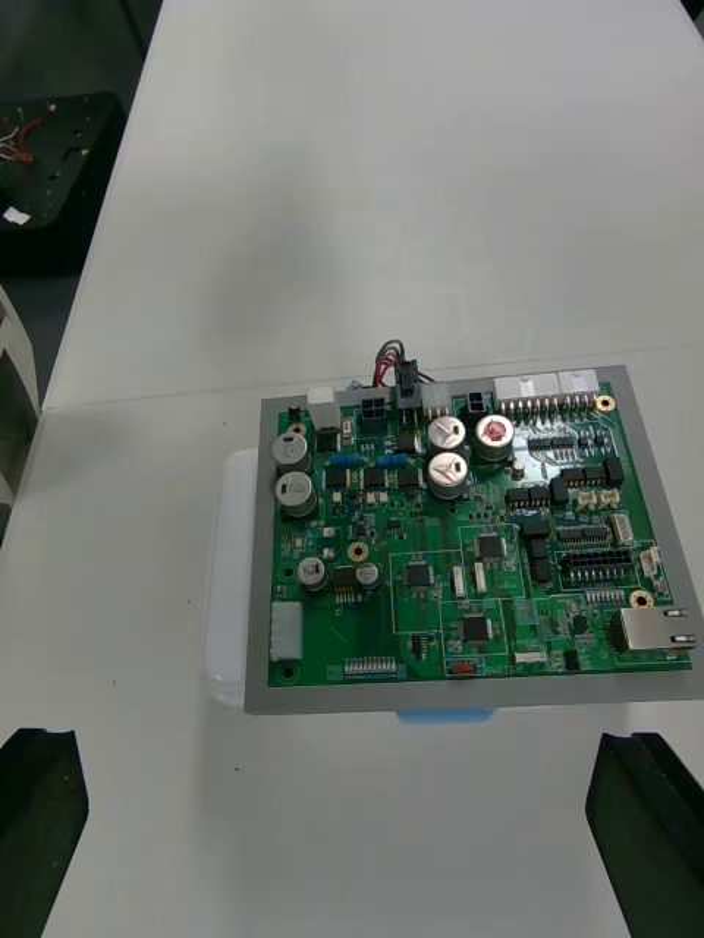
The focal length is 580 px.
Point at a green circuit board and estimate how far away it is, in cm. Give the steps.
Position in the image: (480, 581)
Endpoints: (273, 543), (652, 534)
Apparent size = √((652 − 273)² + (543 − 534)²) = 379 px
Actual size ≈ 17.1 cm
Depth = focal length × actual size / apparent size = 580 × 17.1 / 379 = 26.2 cm
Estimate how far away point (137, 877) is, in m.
0.34
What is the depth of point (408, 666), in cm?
24.2
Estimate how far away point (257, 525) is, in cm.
28.1
